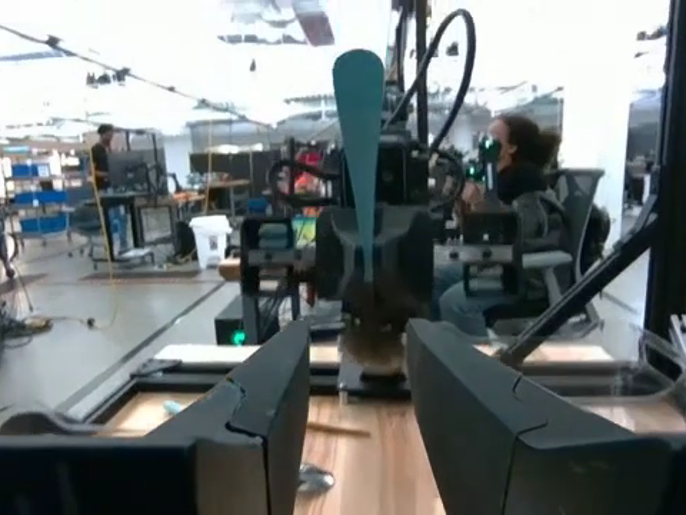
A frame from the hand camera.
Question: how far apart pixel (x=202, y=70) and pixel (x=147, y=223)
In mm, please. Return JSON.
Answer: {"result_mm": 1892}

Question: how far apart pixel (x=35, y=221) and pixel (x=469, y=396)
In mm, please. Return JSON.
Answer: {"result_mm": 6114}

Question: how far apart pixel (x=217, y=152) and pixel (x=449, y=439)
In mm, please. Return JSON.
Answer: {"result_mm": 5542}

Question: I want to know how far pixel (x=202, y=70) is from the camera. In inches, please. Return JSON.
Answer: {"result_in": 199.2}

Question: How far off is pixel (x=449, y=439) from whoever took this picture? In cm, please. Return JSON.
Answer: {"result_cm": 8.1}

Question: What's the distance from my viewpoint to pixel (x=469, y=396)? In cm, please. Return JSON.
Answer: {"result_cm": 7.2}

